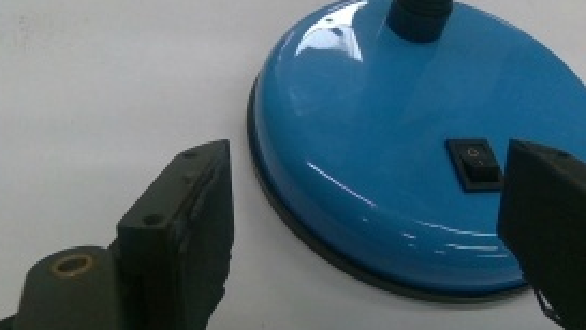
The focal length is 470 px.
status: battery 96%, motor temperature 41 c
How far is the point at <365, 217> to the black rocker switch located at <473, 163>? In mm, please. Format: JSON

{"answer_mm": 41}

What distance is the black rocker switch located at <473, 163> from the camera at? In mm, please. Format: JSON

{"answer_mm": 149}

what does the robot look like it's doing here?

possibly reaching toward a lamp-like base

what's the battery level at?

the battery is at 96%.

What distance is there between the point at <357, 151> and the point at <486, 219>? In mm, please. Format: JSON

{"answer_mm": 46}

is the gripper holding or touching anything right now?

it doesn't look like it's holding anything, since the space between its fingers is open.

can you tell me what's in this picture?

a shiny blue round base with a black switch and a black stem sits on a white surface, with dark gripper fingers in the foreground.

